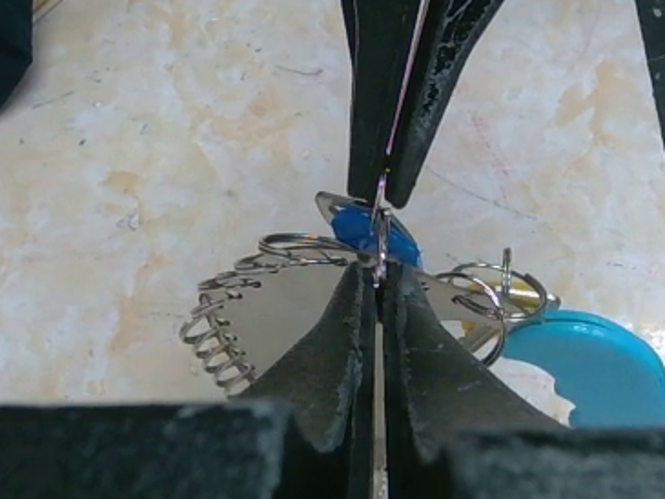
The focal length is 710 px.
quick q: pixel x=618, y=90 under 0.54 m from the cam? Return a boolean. True
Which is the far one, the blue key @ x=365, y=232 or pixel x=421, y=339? The blue key @ x=365, y=232.
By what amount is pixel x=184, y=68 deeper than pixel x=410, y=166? Around 0.264 m.
